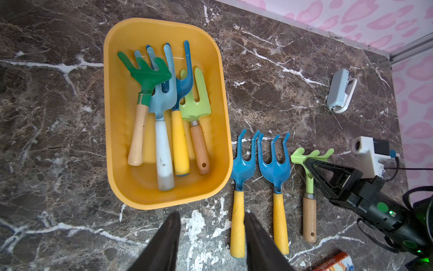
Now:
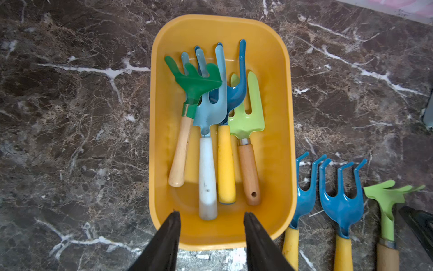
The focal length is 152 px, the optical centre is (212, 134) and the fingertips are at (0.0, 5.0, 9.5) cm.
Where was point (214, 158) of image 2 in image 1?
[169, 138]
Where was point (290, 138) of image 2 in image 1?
[225, 117]
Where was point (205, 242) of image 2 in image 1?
[161, 202]
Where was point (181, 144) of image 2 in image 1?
[137, 128]
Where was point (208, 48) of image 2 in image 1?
[158, 47]
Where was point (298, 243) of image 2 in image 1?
[244, 202]
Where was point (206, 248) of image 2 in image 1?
[162, 205]
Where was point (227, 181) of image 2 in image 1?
[181, 156]
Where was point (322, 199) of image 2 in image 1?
[260, 167]
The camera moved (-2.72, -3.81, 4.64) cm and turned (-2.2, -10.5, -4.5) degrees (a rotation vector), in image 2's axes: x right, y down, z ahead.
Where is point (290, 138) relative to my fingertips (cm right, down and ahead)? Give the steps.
In image 1: (225, 117)
Lens distortion: small
Corrected for the turn = (225, 117) rotated by (2.2, 10.5, 4.5) degrees = (256, 113)
Disparity in x = 256 − 290 = -34 px
Pixels from centre = 256 − 212 = 44 px
Depth = (focal length × move right − pixels from centre × move ahead) ÷ disparity = (152 × (-2.72) − 44 × 4.64) ÷ (-34) = (-413.44 − 204.16) ÷ (-34) = -617.6 ÷ (-34) = 18.2 cm
Right of the camera = (x − centre x) × depth ÷ focal length = (290 − 212) × 18.2 ÷ 152 = 9.3 cm
Down from the camera = (y − centre y) × depth ÷ focal length = (138 − 134) × 18.2 ÷ 152 = 0.5 cm
From the fingertips = (right, down, depth) − fingertips = (9.3, 0.5, 18.2) − (0.0, 5.0, 9.5) = (9.3, -4.5, 8.7) cm
Between the fingers? no
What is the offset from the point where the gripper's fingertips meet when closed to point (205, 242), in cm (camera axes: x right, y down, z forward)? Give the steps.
In image 1: (161, 202)
Lens distortion: small
Corrected for the turn = (161, 202) rotated by (2.2, 10.5, 4.5) degrees = (186, 189)
Disparity in y = 189 − 242 = -53 px
Pixels from centre = 189 − 134 = 55 px
Depth = (focal length × move down − pixels from centre × move ahead) ÷ disparity = (152 × (-3.81) − 55 × 4.64) ÷ (-53) = (-579.12 − 255.2) ÷ (-53) = -834.32 ÷ (-53) = 15.7 cm
Right of the camera ≈ -0.8 cm
Down from the camera ≈ 10.4 cm
From the fingertips = (right, down, depth) − fingertips = (-0.8, 10.4, 15.7) − (0.0, 5.0, 9.5) = (-0.8, 5.4, 6.2) cm
Between the fingers? no
